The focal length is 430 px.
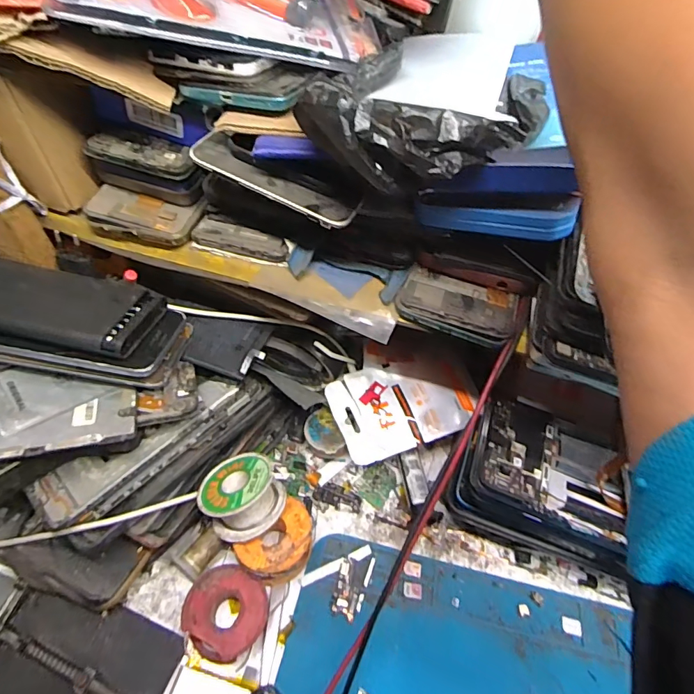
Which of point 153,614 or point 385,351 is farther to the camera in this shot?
point 385,351

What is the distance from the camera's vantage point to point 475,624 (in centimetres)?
29.5

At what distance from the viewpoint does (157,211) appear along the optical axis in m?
0.307

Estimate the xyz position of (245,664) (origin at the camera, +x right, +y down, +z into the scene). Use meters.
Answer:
(-0.065, 0.203, 0.278)

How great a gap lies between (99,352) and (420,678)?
29.6 cm

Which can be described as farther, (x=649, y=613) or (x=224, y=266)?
(x=224, y=266)

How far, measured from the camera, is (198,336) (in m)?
0.338

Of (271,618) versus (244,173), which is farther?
(271,618)

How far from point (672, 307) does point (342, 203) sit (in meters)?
0.193

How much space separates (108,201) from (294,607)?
1.028 ft

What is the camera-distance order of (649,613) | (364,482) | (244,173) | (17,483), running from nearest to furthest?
(649,613) < (244,173) < (17,483) < (364,482)

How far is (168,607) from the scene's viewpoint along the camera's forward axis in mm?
299

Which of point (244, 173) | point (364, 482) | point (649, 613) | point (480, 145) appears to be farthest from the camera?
point (364, 482)

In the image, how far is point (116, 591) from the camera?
0.932 ft

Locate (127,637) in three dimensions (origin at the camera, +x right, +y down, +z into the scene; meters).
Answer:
(-0.145, 0.192, 0.287)

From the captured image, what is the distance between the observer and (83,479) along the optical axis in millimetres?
290

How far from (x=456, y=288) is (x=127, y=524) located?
0.267 metres

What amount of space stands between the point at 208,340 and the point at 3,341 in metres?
0.131

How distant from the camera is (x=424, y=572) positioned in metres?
0.320

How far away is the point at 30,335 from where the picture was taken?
285 mm

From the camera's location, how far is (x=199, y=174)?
302 mm

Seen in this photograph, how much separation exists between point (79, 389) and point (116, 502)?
0.261 ft

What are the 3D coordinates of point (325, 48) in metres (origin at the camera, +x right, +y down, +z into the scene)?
(-0.013, -0.178, 0.259)
